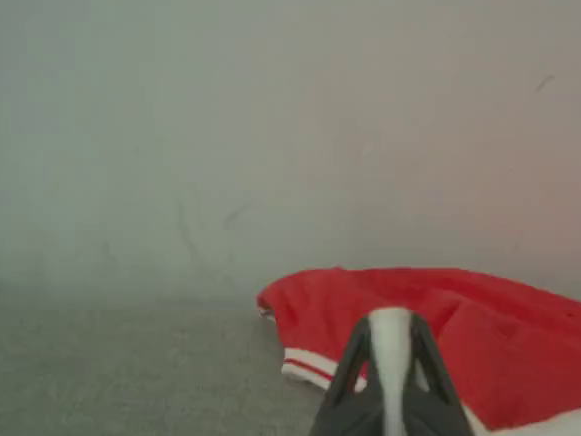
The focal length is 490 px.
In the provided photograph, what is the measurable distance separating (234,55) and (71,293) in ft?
0.812

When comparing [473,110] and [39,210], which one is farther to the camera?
[39,210]

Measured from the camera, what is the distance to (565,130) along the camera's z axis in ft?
1.060

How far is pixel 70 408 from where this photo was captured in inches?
9.29

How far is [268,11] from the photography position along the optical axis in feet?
1.000

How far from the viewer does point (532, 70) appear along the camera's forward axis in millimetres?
303

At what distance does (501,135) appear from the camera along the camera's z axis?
1.084ft

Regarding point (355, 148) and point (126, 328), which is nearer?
point (126, 328)

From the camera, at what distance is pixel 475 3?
0.939 feet

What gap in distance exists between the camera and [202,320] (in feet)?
0.953

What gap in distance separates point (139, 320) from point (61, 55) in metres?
0.167

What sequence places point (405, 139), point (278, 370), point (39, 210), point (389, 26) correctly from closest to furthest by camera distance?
point (278, 370), point (389, 26), point (405, 139), point (39, 210)

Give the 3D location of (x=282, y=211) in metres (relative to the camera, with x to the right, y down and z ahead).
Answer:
(-0.006, -0.004, 0.384)

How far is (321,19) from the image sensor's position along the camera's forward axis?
303 mm

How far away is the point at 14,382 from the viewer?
25.1 cm

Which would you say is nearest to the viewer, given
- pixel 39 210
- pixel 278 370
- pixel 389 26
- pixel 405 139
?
pixel 278 370

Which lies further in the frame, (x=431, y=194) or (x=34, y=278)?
(x=34, y=278)

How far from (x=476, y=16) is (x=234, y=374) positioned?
0.247 m

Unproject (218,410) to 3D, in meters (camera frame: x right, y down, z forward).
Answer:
(-0.033, 0.089, 0.233)

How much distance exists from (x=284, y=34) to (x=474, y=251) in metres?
0.219

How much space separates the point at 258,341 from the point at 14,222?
9.19 inches

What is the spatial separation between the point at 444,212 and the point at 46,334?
265 millimetres

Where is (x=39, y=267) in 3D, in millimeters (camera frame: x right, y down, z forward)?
(-192, 40, 431)
